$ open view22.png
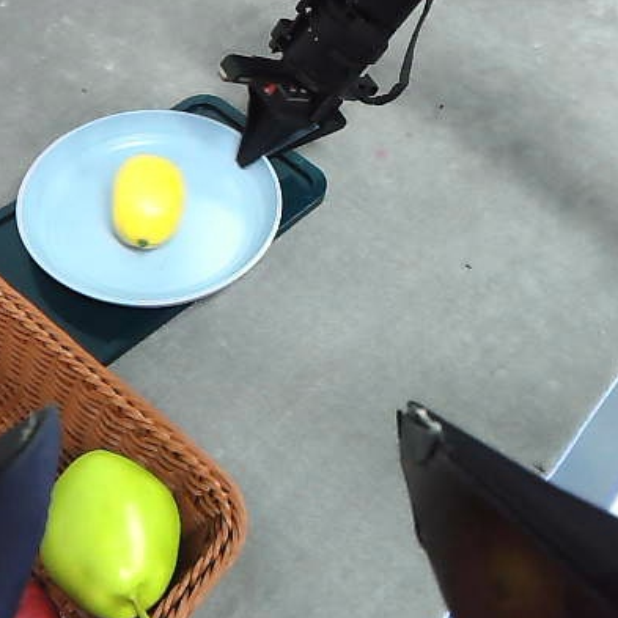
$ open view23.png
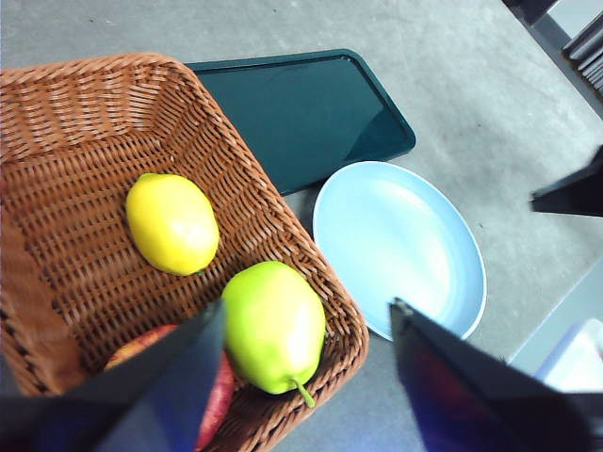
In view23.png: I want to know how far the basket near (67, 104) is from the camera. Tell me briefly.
32.1 cm, roughly.

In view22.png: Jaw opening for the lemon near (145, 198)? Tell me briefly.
Probably around 5.5 cm.

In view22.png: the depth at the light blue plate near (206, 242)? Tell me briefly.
That's 55.7 cm.

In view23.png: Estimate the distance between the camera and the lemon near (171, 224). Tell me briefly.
28.7 cm, roughly.

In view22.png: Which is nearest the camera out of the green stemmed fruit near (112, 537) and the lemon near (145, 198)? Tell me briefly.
That's the green stemmed fruit.

